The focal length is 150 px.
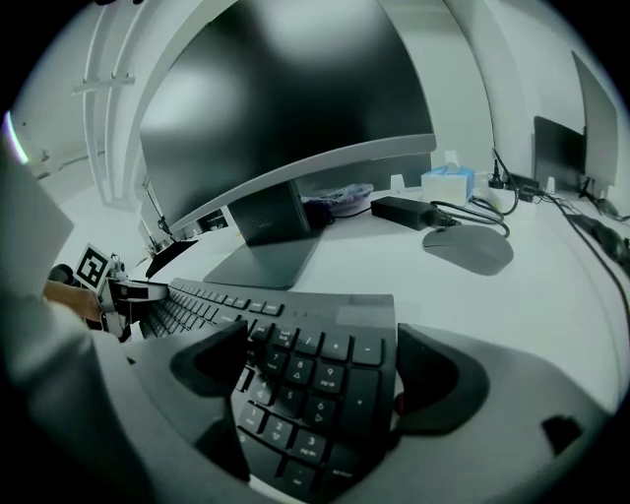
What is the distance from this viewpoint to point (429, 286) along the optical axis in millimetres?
123

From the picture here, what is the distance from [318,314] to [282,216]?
0.21 meters

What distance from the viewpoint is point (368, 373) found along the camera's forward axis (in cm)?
7.0

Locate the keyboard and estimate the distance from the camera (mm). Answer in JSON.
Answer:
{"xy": [246, 300], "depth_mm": 127}

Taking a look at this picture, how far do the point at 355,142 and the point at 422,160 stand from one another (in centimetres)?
37.1

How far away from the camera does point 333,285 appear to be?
0.537 ft

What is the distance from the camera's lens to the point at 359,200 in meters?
0.28

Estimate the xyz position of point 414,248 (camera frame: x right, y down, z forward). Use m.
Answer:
(0.128, -0.003, 0.178)

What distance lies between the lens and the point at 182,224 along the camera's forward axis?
0.26m

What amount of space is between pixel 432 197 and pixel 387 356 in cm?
34.4

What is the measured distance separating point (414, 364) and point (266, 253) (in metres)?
0.26

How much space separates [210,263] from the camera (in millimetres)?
346

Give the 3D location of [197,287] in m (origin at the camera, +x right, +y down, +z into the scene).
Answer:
(-0.153, 0.047, 0.156)

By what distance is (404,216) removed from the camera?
0.750 feet

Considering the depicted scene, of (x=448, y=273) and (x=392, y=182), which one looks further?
(x=392, y=182)

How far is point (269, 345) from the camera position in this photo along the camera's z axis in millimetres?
97

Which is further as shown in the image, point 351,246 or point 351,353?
point 351,246

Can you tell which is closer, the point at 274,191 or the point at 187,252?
the point at 274,191
